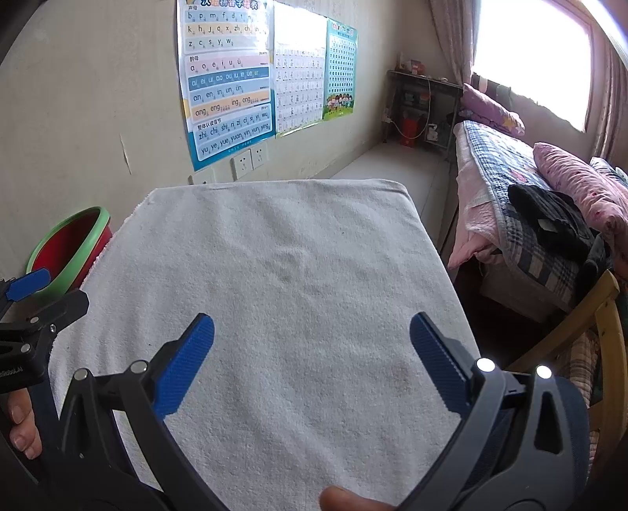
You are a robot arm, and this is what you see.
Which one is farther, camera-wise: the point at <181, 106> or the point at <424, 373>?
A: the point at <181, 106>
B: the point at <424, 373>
A
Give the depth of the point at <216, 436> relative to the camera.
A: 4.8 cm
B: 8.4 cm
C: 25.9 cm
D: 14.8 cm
D
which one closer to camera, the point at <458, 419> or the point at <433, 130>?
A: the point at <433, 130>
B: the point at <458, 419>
B
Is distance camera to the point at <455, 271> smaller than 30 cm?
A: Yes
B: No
B
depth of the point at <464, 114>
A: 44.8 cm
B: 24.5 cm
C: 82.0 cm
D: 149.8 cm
D
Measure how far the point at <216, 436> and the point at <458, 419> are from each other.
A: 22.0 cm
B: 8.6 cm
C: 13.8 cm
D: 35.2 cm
A
